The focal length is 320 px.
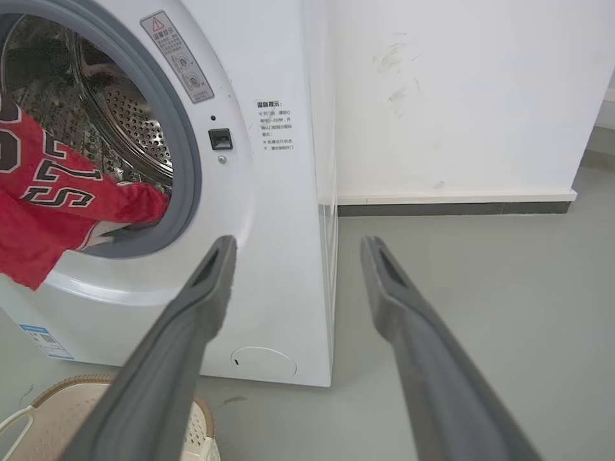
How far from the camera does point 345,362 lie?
0.627 metres

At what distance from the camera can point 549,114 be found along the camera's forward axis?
782mm

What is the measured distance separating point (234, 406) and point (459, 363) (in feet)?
1.988

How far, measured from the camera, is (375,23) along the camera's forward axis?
719mm

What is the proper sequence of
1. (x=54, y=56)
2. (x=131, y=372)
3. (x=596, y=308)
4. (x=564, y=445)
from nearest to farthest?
(x=131, y=372)
(x=564, y=445)
(x=54, y=56)
(x=596, y=308)

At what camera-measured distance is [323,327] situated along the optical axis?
45.9cm

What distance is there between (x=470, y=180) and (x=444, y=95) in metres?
0.258

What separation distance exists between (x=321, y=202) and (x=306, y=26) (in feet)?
0.593

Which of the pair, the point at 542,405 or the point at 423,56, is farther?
the point at 423,56

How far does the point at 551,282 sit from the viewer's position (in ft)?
2.422

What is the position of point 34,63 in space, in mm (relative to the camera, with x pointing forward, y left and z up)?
(494, 467, 287)

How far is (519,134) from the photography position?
0.820 meters

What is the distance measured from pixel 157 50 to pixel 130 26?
0.097 feet

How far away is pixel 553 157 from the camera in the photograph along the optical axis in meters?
0.844

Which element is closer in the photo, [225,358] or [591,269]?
[225,358]

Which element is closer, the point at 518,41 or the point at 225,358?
the point at 225,358

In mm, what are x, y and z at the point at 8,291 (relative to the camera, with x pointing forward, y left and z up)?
(503, 516, -106)

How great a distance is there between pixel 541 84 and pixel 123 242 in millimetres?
949

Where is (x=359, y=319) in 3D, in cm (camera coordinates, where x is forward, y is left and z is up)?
(70.6, -11.5, -19.7)

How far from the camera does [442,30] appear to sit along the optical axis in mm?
712

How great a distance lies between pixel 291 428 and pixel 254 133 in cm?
49.1

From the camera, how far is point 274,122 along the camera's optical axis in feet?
0.943

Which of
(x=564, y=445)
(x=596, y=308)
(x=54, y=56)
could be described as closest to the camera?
(x=564, y=445)
